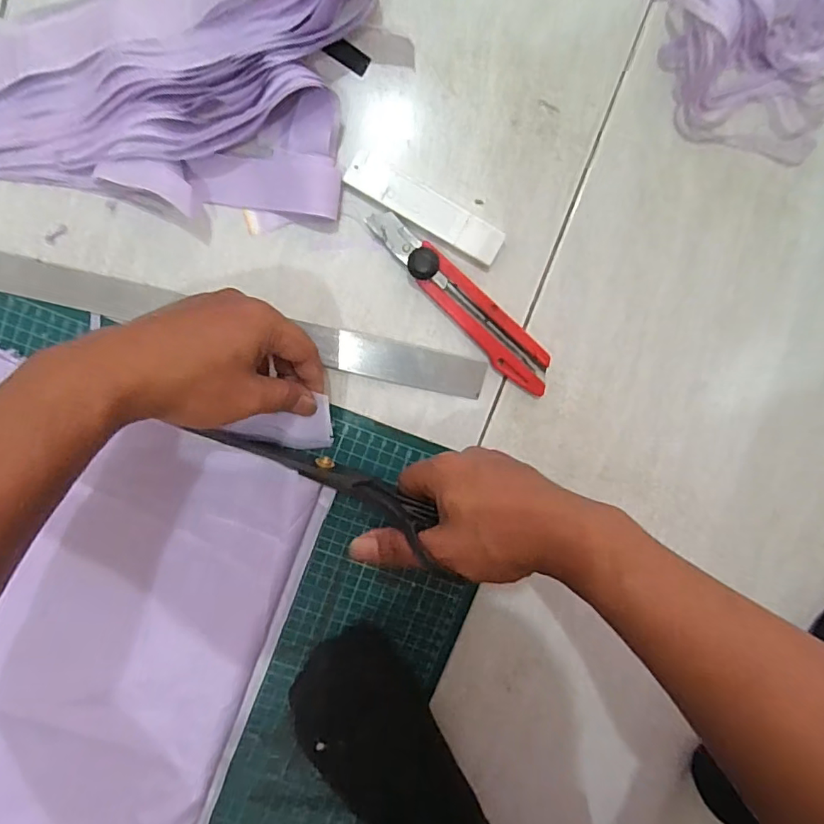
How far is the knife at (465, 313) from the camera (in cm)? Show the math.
Edge pixels: (372, 213), (545, 385)
Real size across the view: about 17.3 cm
Size in the image = sqrt((545 - 372)^2 + (385 - 213)^2) = 244 px
Focal length: about 520 px
Distance from the camera = focal length * real size / size in the image = 520 * 17.3 / 244 = 36.9 cm
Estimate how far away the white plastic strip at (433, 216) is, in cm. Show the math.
Edge pixels: (349, 164), (498, 251)
Real size across the view: about 12.0 cm
Size in the image = sqrt((498 - 349)^2 + (251 - 164)^2) = 173 px
Distance from the camera = focal length * real size / size in the image = 520 * 12.0 / 173 = 36.1 cm
